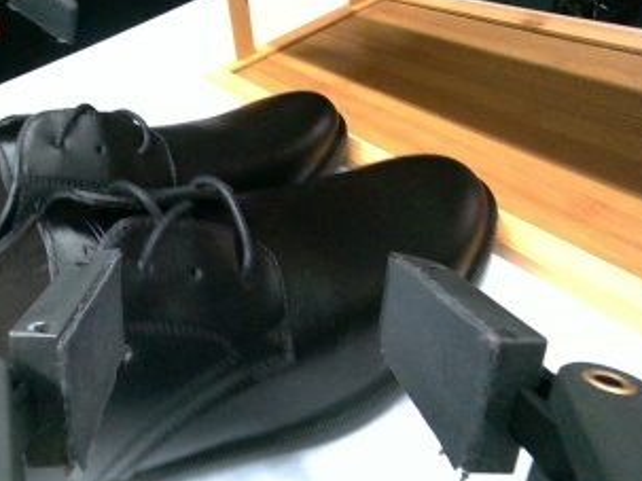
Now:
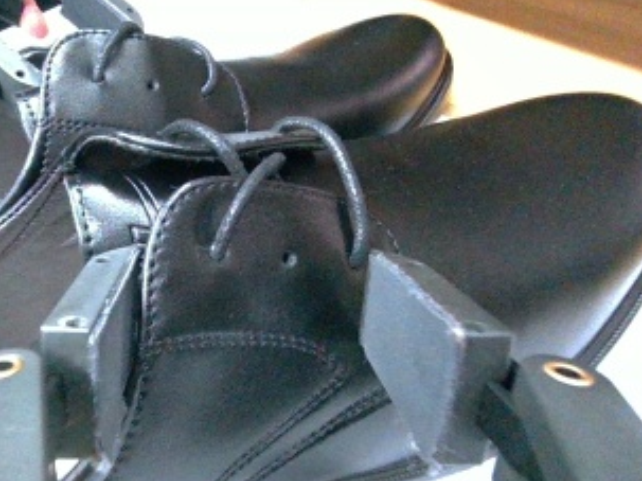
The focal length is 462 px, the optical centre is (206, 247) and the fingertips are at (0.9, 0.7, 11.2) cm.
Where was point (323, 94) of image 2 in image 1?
[239, 153]
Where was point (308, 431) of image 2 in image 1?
[210, 397]
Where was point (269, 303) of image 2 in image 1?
[181, 303]
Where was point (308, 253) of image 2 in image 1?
[210, 268]
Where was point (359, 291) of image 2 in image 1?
[248, 295]
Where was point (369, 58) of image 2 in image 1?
[277, 125]
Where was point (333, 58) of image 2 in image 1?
[248, 126]
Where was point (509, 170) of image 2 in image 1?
[366, 212]
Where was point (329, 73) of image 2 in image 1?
[244, 137]
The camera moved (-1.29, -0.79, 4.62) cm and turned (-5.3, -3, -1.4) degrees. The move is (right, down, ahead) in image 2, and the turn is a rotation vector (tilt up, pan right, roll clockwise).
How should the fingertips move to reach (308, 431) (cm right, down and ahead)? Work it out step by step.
Match in image 1: (210, 397)
Lens distortion: small
With the camera's turn undone = (210, 397) rotated by (5.3, 3, 1.4) degrees = (231, 352)
Disparity in y = 352 − 431 = -79 px
Pixels from centre = 352 − 247 = 105 px
Depth = (focal length × move down − pixels from centre × move ahead) / disparity = (462 × (-0.79) − 105 × 4.62) / (-79) = (-364.98 − 485.1) / (-79) = -850.08 / (-79) = 10.8 cm
Right of the camera = (x − centre x) × depth / focal length = (308 − 206) × 10.8 / 462 = 2.4 cm
Down from the camera = (y − centre y) × depth / focal length = (431 − 247) × 10.8 / 462 = 4.3 cm
From the fingertips = (right, down, depth) − fingertips = (2.4, 4.3, 10.8) − (0.9, 0.7, 11.2) = (1.5, 3.6, -0.4) cm
Would the fingertips close on that exact spot? no
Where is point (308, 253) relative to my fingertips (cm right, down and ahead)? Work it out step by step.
Match in image 1: (210, 268)
Lens distortion: small
With the camera's turn undone = (210, 268) rotated by (5.3, 3, 1.4) degrees = (234, 226)
Disparity in x = 234 − 308 = -74 px
Pixels from centre = 234 − 206 = 28 px
Depth = (focal length × move right − pixels from centre × move ahead) / disparity = (462 × (-1.29) − 28 × 4.62) / (-74) = (-595.98 − 129.36) / (-74) = -725.34 / (-74) = 9.8 cm
Right of the camera = (x − centre x) × depth / focal length = (308 − 206) × 9.8 / 462 = 2.2 cm
Down from the camera = (y − centre y) × depth / focal length = (253 − 247) × 9.8 / 462 = 0.1 cm
From the fingertips = (right, down, depth) − fingertips = (2.2, 0.1, 9.8) − (0.9, 0.7, 11.2) = (1.3, -0.6, -1.4) cm
Would the fingertips close on that exact spot? yes
